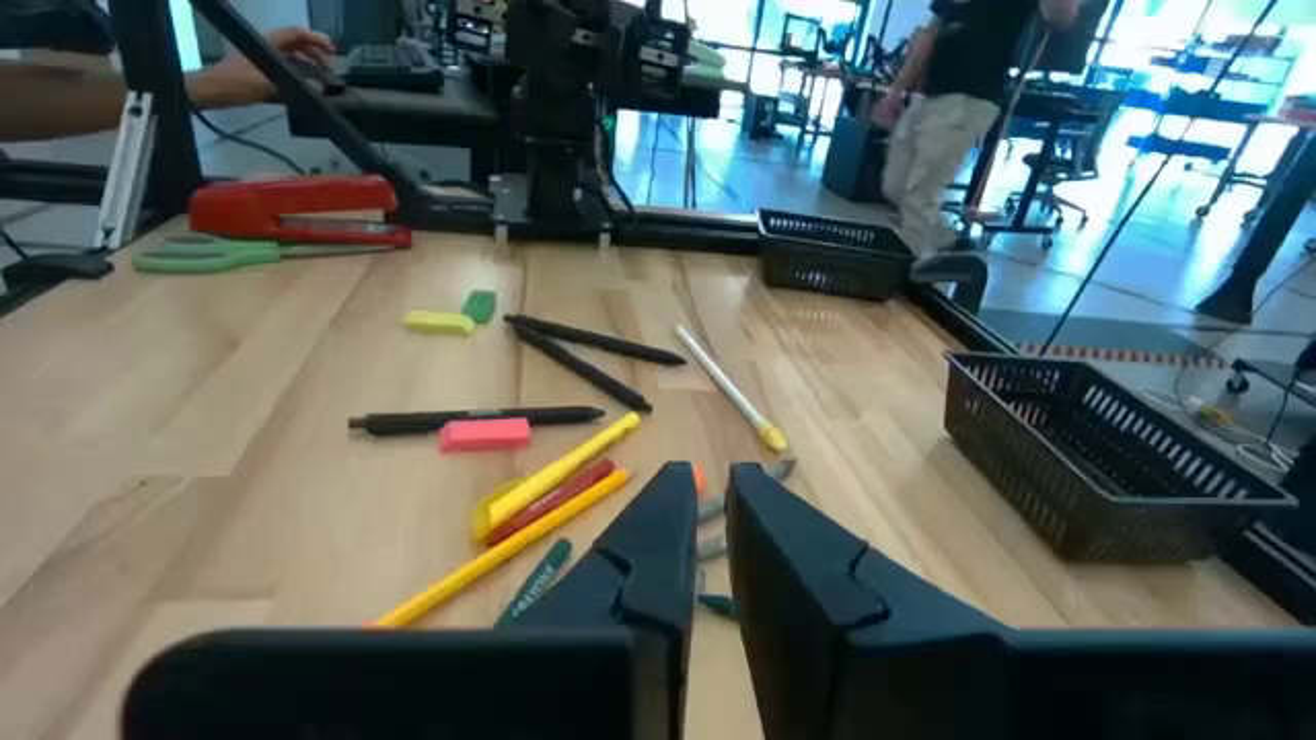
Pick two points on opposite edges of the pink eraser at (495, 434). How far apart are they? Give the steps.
True size ≈ 4.9 cm
Opposite edges: (438, 438), (528, 432)
Apparent size = √((528 - 438)² + (438 - 432)²) = 90 px
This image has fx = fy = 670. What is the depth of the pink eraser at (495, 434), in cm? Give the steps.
Distance = focal length · true size / apparent size = 670 · 4.9 / 90 = 36.5 cm
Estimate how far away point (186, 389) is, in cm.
38.3
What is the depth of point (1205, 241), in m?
4.62
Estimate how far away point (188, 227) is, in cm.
59.8
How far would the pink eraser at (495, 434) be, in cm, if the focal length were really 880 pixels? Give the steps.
Distance = focal length · true size / apparent size = 880 · 4.9 / 90 = 47.9 cm
